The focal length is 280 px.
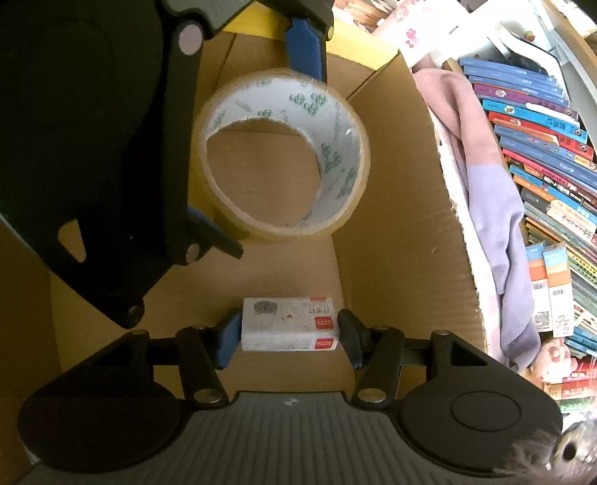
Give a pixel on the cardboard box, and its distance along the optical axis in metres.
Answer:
(403, 186), 0.141 metres

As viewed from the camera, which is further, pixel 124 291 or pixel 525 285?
pixel 525 285

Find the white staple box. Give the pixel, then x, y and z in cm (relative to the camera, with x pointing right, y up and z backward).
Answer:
[287,324], at (-0.1, -3.6, -13.0)

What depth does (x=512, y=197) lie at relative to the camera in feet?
0.950

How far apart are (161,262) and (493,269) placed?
41.7cm

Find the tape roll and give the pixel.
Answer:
[336,149]

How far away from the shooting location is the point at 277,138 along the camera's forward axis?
214 mm

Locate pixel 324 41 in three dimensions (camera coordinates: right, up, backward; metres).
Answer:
(0.016, 0.096, -0.102)

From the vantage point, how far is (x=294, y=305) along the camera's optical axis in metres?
0.141

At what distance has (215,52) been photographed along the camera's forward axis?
0.406 feet

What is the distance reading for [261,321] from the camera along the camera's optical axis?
0.425 feet

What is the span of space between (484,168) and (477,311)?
30.3 cm

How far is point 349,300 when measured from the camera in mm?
191

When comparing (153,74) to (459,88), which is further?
(459,88)

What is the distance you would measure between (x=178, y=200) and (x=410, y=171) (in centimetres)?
12.0

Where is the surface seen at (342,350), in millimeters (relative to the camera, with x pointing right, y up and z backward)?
(39, -75, -193)

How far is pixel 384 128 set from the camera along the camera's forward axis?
14.9 centimetres

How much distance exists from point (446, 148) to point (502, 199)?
0.109m

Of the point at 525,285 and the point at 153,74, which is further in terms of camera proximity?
the point at 525,285

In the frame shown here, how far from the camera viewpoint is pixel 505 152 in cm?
38.0
